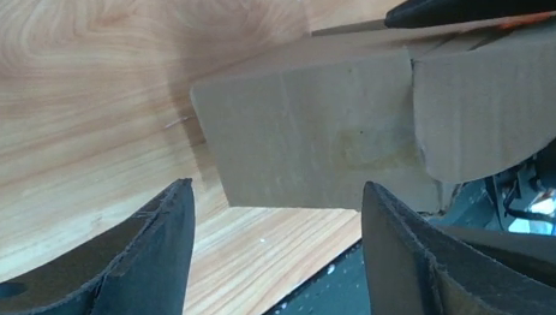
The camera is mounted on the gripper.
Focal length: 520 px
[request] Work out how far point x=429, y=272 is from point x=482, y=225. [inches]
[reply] 15.8 in.
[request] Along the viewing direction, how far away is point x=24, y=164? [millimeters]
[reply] 206 mm.
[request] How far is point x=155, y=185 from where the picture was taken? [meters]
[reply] 0.246 m.
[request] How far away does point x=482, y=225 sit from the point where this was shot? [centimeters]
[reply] 45.5 cm.
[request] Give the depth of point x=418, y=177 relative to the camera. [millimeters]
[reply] 177 mm.
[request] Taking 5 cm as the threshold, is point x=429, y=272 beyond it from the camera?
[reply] Yes.
